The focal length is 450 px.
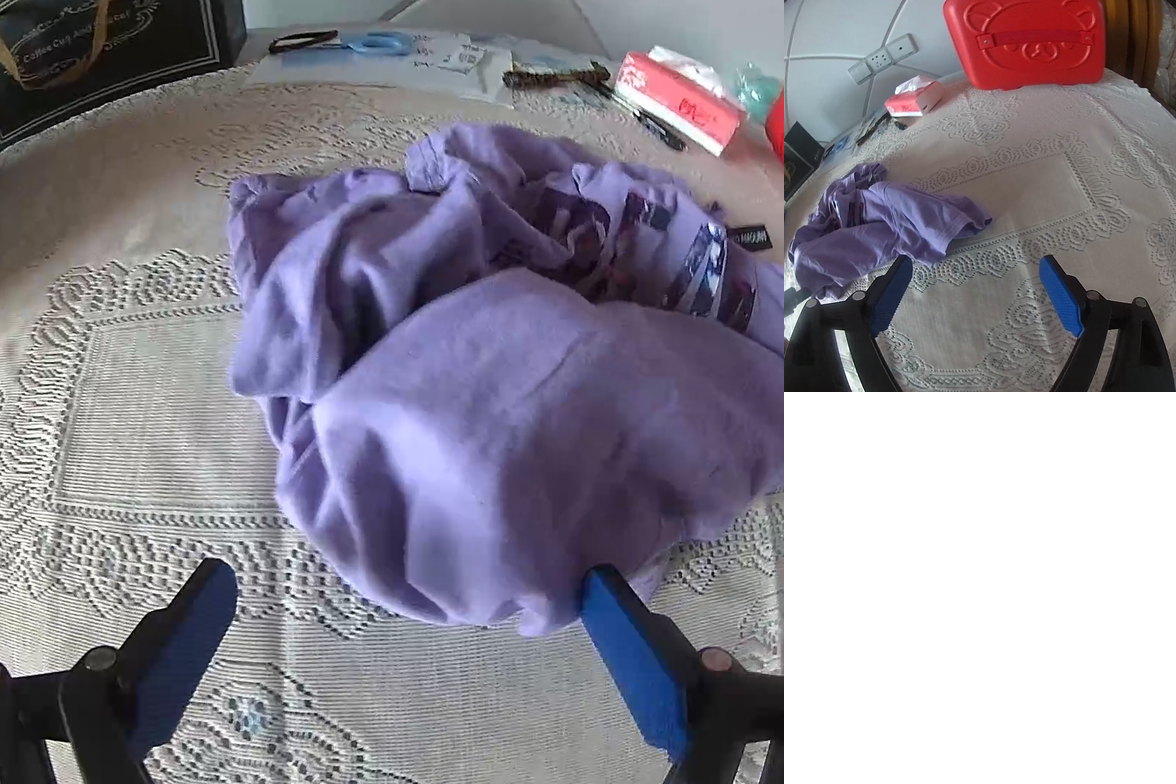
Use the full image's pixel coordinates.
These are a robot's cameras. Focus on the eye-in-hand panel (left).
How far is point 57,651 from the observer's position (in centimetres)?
11.8

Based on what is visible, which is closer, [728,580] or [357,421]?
[357,421]

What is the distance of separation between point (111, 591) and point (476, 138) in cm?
26.2

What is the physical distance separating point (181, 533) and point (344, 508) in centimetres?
7.9

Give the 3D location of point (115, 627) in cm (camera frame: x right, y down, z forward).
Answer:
(-10.4, 8.3, 12.6)

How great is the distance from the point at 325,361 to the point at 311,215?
11.6cm

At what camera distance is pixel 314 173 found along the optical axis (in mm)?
233

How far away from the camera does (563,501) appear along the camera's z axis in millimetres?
100

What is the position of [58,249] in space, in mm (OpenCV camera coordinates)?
(-204, -94, 210)

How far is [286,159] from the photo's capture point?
0.24 m

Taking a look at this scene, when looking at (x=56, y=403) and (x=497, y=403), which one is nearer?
(x=497, y=403)

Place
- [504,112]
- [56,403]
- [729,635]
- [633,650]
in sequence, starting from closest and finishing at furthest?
1. [633,650]
2. [729,635]
3. [56,403]
4. [504,112]

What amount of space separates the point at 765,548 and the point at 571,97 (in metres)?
0.36

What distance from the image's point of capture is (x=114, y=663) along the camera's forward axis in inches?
2.37

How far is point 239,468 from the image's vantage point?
0.16 m

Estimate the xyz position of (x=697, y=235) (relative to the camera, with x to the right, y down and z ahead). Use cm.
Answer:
(13.5, -7.4, 15.8)

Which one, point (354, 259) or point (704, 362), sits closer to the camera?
point (354, 259)

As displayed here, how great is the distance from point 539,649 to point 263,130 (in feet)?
1.06

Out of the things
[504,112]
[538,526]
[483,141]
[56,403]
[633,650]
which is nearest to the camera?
[633,650]

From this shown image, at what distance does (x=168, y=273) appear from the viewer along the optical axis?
0.653ft

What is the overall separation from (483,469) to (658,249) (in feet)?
0.49

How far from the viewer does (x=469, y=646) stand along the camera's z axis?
0.13 metres

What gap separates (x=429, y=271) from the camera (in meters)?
0.12
